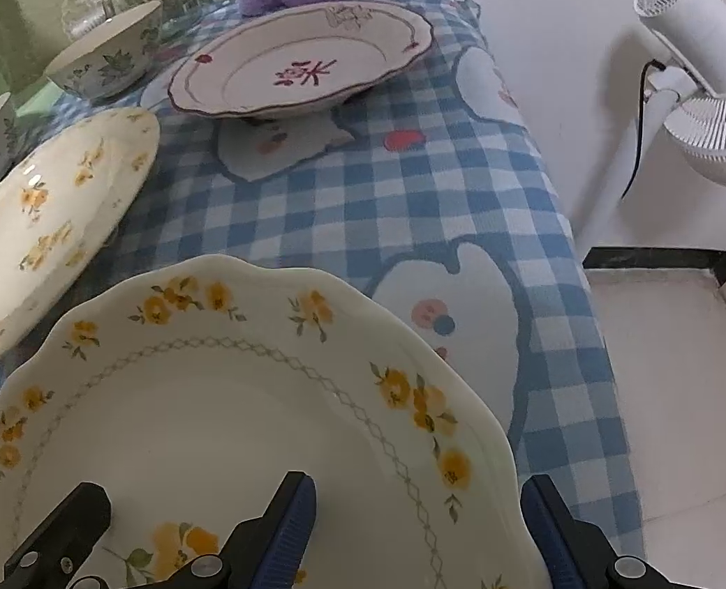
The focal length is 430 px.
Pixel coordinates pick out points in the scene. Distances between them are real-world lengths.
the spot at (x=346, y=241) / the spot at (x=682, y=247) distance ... 110.2 cm
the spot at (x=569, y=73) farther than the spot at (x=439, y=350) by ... 38.7 cm
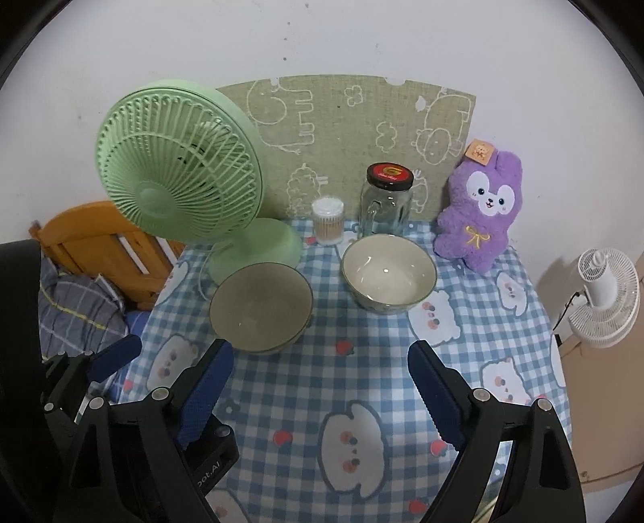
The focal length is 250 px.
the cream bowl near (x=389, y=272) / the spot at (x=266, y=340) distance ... 19.7 cm
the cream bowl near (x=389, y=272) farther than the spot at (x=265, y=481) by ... 15.1 cm
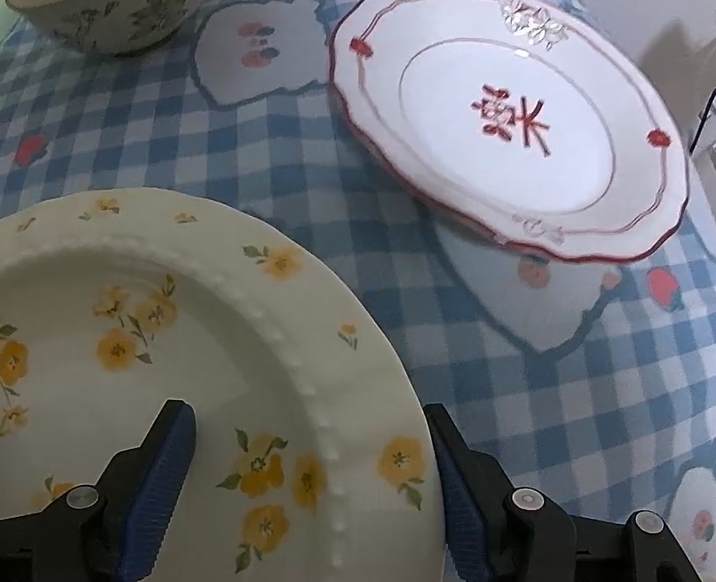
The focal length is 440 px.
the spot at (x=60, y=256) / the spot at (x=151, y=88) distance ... 12.9 cm
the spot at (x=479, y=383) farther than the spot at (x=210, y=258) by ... 3.7 cm
